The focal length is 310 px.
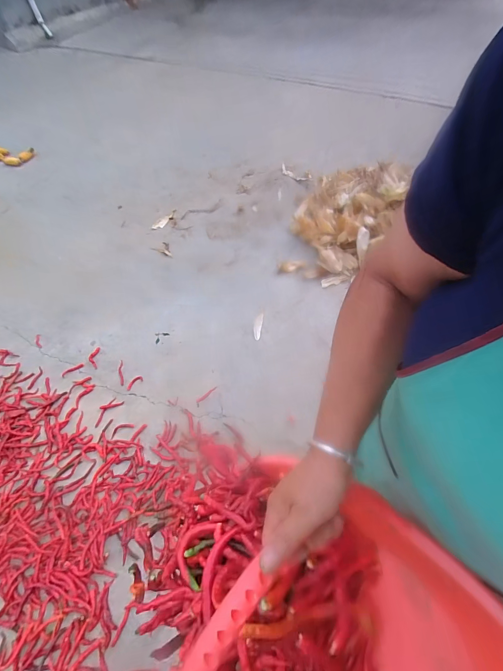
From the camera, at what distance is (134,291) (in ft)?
5.917

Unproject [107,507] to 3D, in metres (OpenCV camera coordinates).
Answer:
(-0.514, 0.613, 1.131)

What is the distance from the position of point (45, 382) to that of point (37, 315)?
491 millimetres

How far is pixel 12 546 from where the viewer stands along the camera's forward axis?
1091 millimetres

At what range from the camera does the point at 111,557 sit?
1051 mm

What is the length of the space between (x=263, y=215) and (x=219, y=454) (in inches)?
51.56

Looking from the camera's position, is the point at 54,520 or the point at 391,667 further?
the point at 54,520

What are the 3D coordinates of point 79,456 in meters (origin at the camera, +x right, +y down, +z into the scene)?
(-0.682, 0.476, 1.251)

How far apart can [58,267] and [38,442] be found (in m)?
1.153

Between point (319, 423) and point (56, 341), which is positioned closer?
point (319, 423)

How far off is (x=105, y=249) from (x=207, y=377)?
3.980 feet

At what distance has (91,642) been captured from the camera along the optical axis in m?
0.940

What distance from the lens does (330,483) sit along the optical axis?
275 mm

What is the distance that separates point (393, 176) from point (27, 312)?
221.2cm

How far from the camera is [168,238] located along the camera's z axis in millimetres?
2005

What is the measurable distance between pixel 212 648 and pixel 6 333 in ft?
6.479

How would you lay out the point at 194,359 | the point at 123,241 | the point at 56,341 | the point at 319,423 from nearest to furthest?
the point at 319,423 < the point at 194,359 < the point at 56,341 < the point at 123,241

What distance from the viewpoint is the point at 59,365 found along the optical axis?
153.8 cm

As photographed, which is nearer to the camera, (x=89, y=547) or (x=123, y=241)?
(x=89, y=547)

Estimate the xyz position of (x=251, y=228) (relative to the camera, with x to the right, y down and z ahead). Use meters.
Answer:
(0.002, -0.626, 1.769)

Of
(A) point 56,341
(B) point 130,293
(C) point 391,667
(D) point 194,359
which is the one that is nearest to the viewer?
(C) point 391,667

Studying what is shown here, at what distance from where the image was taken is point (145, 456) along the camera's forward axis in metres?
1.229

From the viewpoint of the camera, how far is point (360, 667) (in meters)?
0.447
